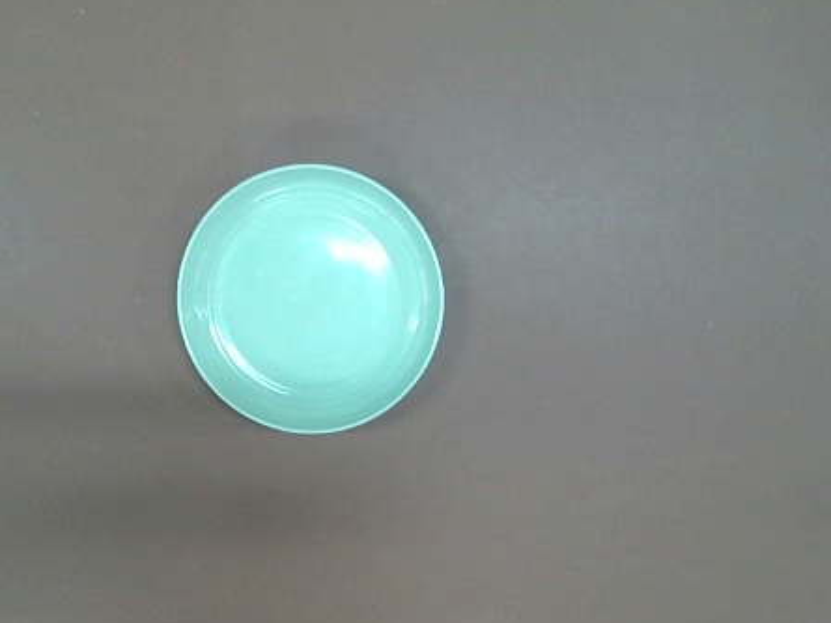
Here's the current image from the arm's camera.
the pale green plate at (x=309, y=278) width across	19.8 centimeters.
